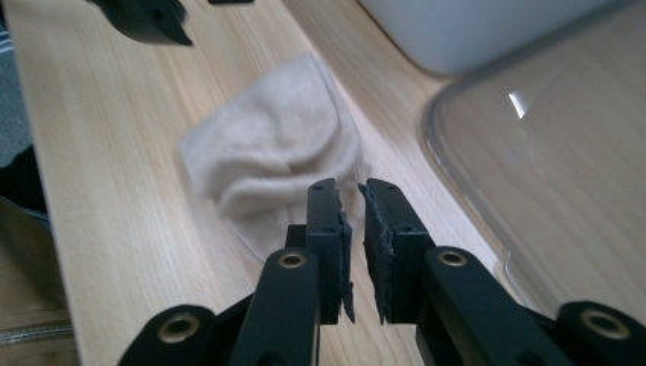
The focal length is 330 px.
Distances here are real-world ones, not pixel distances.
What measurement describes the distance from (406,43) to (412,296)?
0.17 m

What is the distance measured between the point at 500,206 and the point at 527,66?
10.0 centimetres

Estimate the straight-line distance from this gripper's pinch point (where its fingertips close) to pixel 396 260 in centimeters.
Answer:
4.9

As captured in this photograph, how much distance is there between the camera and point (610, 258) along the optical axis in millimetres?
164

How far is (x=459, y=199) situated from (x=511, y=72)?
0.312 feet

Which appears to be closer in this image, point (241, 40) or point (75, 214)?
point (75, 214)

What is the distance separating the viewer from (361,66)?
21.1 centimetres

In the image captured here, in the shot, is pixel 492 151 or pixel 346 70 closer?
pixel 492 151

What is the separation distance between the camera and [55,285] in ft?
0.60

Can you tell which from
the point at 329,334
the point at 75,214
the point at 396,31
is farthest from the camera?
the point at 396,31

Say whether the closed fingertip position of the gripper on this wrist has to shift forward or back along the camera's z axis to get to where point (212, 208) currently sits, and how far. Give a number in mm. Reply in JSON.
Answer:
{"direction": "forward", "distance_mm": 63}

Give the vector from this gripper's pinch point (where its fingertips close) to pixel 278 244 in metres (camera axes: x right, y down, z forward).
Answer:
(-0.031, 0.024, 0.054)

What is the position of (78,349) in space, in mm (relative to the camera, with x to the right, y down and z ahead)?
(-113, 77, 152)

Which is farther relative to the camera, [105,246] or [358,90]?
[358,90]

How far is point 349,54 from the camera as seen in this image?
0.21 meters

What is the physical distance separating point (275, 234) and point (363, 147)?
0.228ft

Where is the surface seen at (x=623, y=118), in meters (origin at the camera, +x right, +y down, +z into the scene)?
(0.178, -0.038, 0.194)

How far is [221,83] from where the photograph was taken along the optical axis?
207 millimetres

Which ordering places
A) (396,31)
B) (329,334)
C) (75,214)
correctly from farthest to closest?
(396,31) > (75,214) > (329,334)

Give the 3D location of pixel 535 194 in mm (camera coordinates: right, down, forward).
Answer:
(115, 6, 177)

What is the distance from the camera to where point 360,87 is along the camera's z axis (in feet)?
0.67

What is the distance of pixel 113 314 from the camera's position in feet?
0.51

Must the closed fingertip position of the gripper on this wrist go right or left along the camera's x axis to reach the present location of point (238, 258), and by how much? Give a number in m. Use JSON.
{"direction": "left", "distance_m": 0.051}

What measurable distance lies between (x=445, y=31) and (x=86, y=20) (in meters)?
0.24

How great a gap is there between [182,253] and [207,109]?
0.285 feet

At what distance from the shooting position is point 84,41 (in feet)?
0.72

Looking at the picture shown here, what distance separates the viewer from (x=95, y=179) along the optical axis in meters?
0.18
